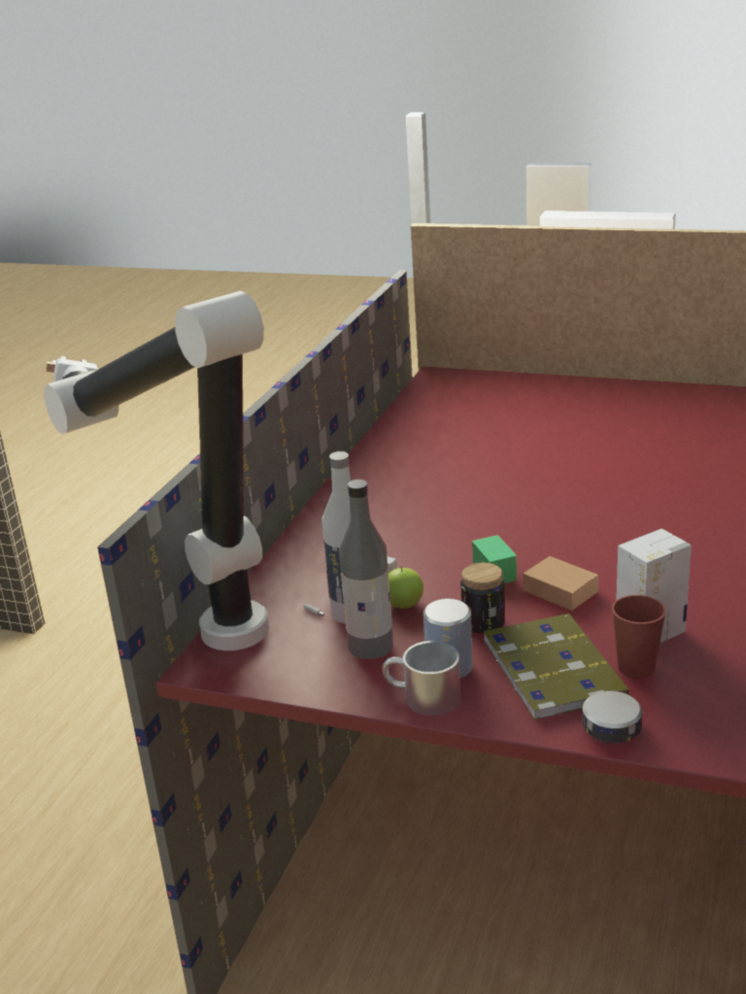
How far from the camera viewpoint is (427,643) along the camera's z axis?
5.888 ft

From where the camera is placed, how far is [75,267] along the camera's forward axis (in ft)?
23.703

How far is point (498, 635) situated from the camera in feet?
6.249

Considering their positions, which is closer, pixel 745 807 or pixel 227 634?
pixel 227 634

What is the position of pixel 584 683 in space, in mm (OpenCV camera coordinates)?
(322, 285, 1774)

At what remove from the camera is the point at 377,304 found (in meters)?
2.796

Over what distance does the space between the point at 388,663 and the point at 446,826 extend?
1033 millimetres

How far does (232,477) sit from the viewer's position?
179.7 centimetres

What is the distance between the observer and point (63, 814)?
279.5cm

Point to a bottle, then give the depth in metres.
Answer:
(365, 580), 1.831 metres

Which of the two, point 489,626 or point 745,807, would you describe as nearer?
point 489,626

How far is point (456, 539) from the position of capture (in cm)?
223.3

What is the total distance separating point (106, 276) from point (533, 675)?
5.745 metres

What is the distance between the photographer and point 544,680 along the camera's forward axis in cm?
178.7

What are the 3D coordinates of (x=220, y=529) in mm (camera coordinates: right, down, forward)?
(-242, 52, 1851)

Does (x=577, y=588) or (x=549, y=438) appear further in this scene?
(x=549, y=438)

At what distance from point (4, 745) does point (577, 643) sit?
1.795m

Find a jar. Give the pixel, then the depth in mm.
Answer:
(484, 596), 1902 mm

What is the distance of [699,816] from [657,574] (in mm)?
1070
